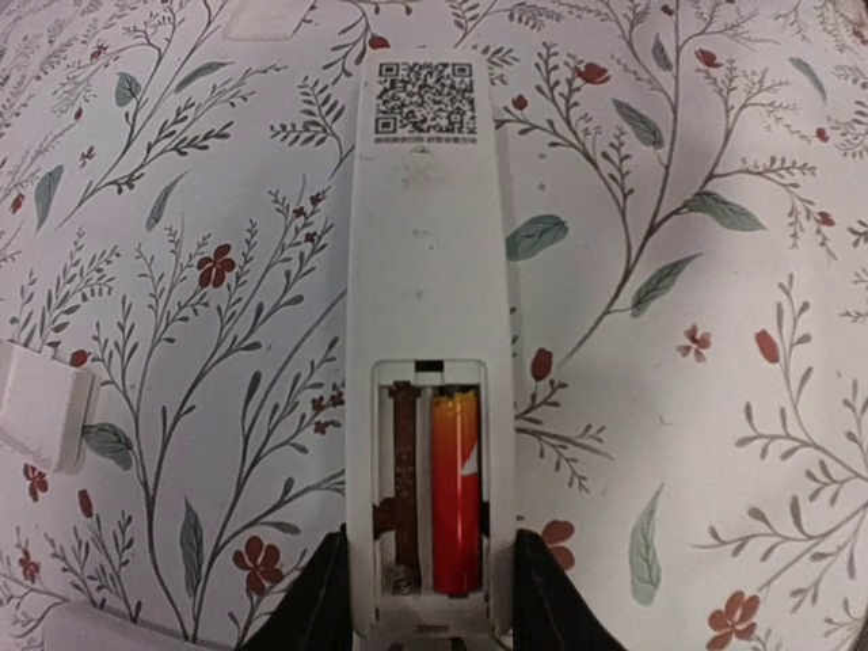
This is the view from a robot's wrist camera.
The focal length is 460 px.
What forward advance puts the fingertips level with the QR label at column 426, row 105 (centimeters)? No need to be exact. 6 cm
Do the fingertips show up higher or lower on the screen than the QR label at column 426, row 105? lower
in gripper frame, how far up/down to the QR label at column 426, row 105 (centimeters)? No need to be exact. 9 cm up
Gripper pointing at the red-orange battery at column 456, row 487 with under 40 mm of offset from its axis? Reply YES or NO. YES
